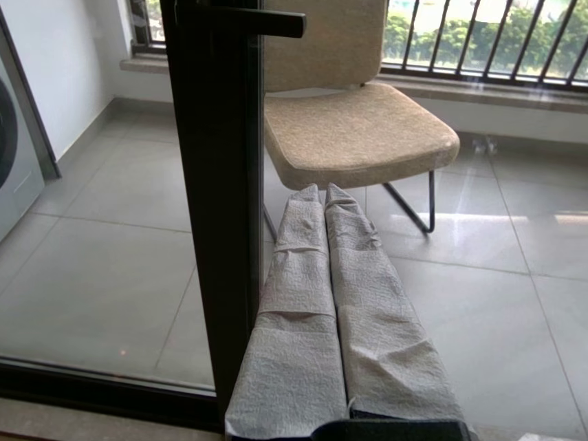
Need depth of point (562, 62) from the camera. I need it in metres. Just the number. 2.04
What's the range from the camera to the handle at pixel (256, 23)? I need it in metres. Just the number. 0.38
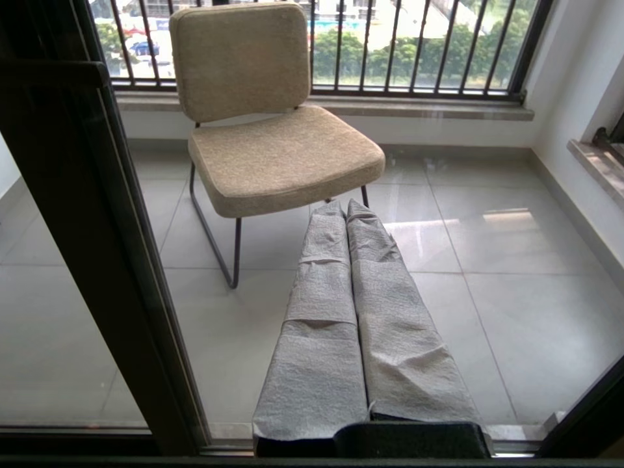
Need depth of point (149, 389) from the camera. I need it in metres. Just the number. 0.74
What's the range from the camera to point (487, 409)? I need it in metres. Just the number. 1.22
